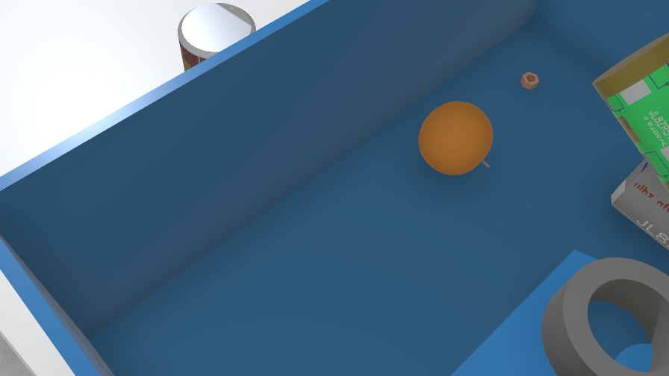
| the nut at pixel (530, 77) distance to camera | 67.9 cm |
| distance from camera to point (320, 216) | 57.3 cm |
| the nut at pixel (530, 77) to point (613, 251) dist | 21.2 cm |
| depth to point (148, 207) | 42.7 cm |
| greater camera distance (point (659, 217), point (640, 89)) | point (659, 217) |
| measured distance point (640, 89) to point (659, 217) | 13.7 cm |
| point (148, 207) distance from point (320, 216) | 18.6 cm |
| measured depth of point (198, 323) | 51.2 cm |
